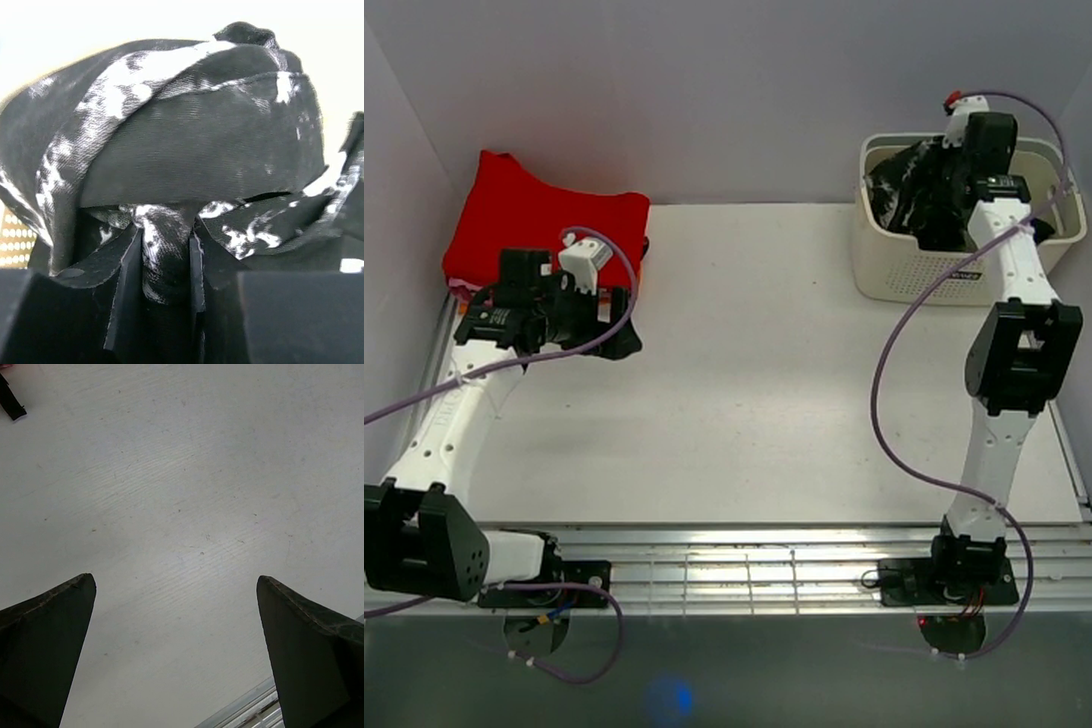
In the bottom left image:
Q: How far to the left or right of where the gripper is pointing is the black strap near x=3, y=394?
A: 160 mm to the left.
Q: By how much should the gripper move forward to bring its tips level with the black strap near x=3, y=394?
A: 193 mm.
